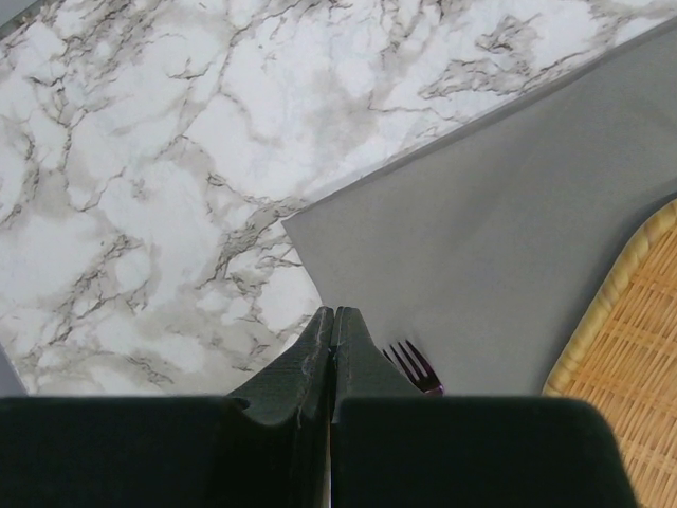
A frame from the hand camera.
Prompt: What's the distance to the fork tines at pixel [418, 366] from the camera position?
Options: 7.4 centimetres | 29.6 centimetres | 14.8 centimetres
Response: 29.6 centimetres

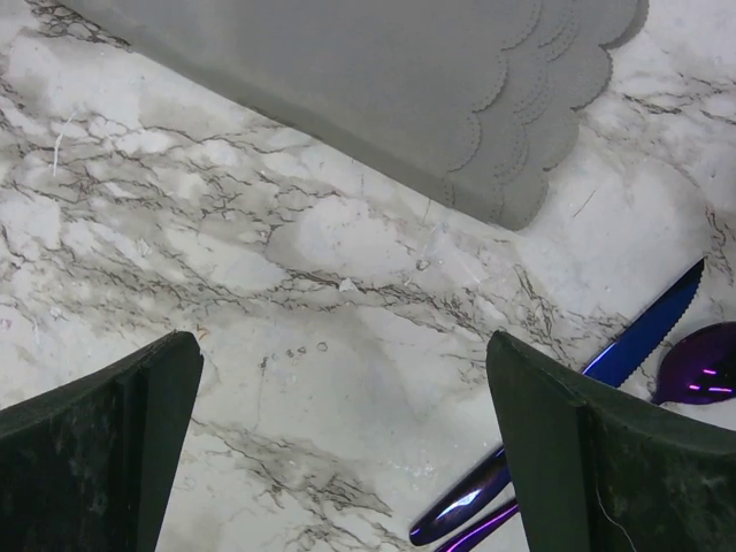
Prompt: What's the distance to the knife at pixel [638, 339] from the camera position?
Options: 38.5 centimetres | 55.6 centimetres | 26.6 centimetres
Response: 26.6 centimetres

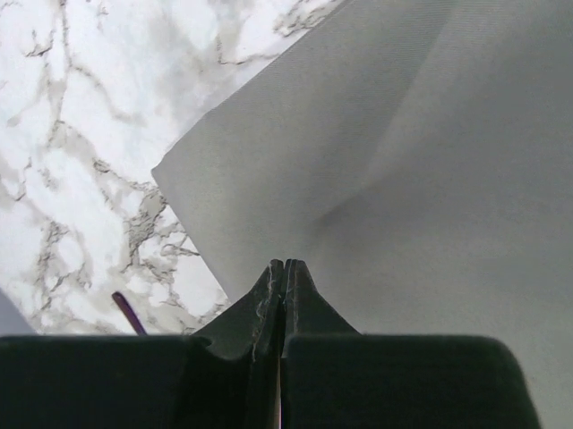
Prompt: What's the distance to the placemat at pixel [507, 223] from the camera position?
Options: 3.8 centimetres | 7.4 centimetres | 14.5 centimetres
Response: 14.5 centimetres

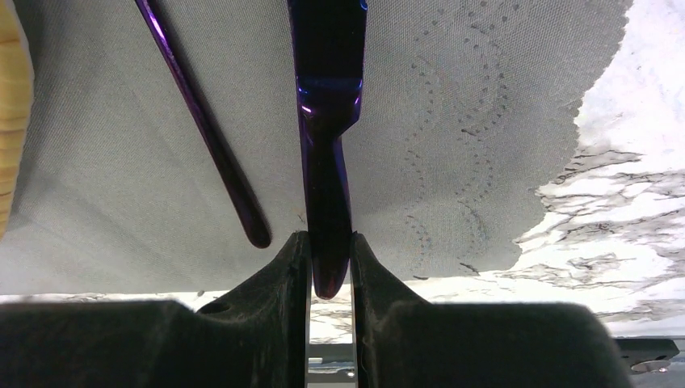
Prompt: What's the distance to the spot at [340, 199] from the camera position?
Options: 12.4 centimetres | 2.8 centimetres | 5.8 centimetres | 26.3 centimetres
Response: 12.4 centimetres

